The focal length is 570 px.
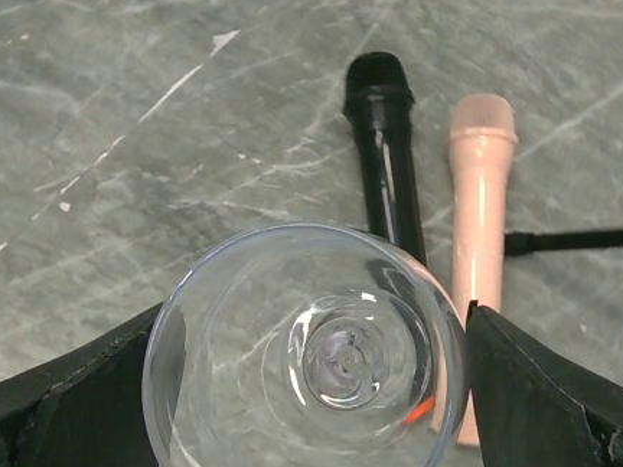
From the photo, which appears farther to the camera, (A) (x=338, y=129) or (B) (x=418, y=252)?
(A) (x=338, y=129)

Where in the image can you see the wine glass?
(312, 399)

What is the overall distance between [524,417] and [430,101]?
36.1cm

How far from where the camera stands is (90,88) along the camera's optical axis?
40.6 cm

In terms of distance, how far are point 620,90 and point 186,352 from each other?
44.1 centimetres

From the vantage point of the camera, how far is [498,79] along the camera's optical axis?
1.431ft

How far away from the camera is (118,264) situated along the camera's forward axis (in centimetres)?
37.9

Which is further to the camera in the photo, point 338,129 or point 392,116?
point 338,129

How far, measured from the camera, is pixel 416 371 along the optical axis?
140 mm

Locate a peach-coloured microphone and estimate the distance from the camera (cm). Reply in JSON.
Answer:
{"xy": [478, 212], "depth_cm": 37.1}

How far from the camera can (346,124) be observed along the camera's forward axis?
41.6cm

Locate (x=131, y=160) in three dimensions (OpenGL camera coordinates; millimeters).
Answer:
(-122, 50, -396)

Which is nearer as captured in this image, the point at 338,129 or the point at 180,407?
the point at 180,407

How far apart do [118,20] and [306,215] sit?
0.645 feet

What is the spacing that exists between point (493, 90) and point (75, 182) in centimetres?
31.2

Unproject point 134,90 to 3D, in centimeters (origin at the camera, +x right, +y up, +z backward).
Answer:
(-12.4, 10.1, -40.8)

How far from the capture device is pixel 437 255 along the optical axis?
0.399 m

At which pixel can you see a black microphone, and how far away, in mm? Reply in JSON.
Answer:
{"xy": [384, 163], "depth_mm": 371}

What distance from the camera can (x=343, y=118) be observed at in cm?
41.7

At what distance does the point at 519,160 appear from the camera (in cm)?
42.2
